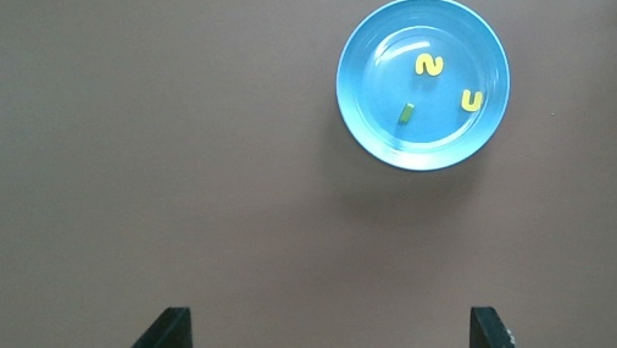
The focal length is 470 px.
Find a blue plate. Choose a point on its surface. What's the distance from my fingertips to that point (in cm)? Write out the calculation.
Where the fingertips would meet: at (332, 317), depth ≈ 16.4 cm
Blue plate: at (422, 72), depth ≈ 55.2 cm
Ahead = object depth - fingertip depth = 55.2 - 16.4 = 38.8 cm
Right of the fingertips ≈ 8.0 cm
Down from the fingertips ≈ -13.9 cm
Total distance = sqrt(ahead^2 + right^2 + down^2) = sqrt(38.8^2 + 8.0^2 + (-13.9)^2) = 42.0 cm
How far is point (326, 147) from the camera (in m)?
0.570
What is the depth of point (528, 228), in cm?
58.1
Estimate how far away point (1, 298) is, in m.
0.589
